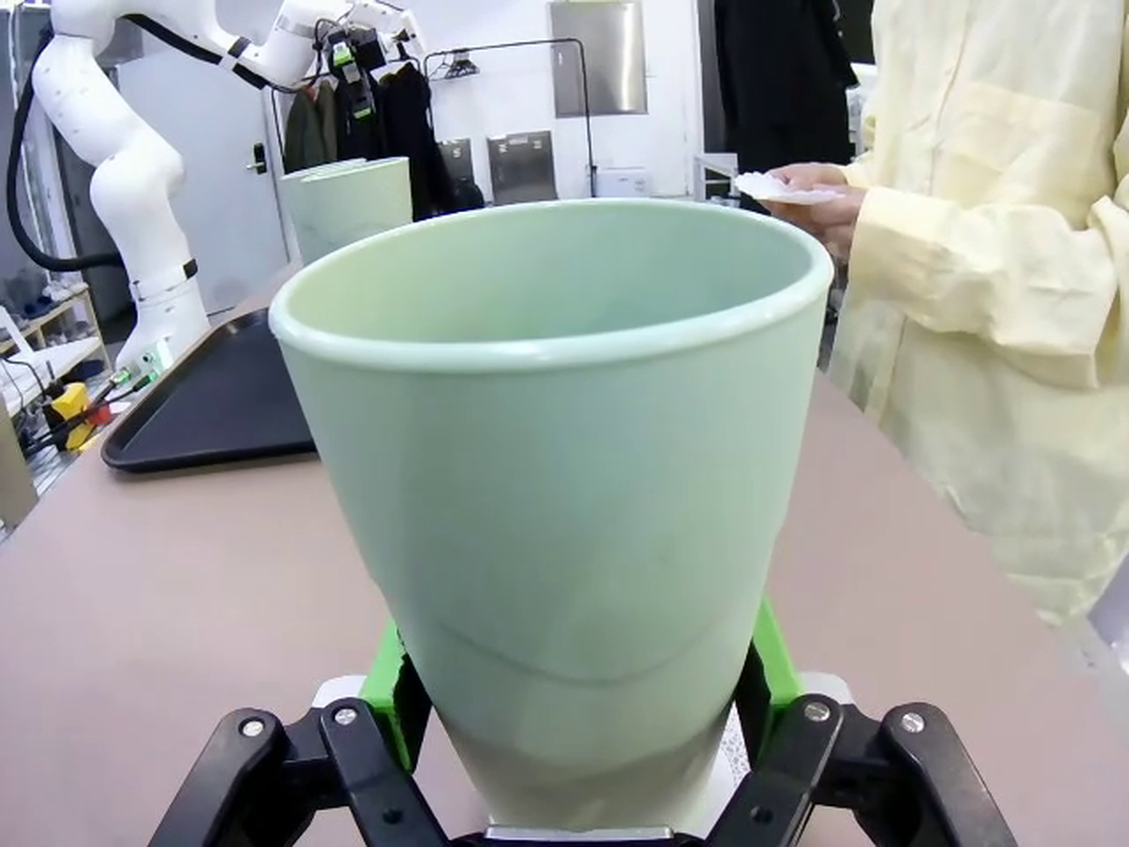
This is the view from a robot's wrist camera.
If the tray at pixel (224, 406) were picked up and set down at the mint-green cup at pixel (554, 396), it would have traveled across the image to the right.
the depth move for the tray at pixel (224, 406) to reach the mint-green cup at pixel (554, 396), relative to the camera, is closer
